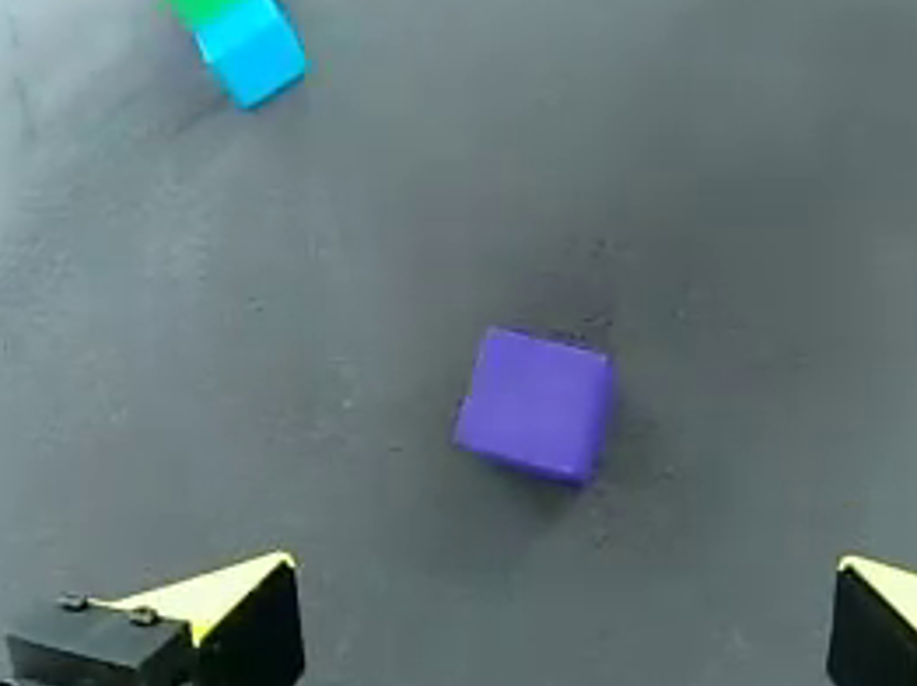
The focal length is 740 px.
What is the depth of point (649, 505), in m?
0.190
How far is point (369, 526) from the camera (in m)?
0.196
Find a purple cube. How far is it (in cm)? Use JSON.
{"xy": [540, 397], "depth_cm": 17.3}
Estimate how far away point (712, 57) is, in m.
0.237
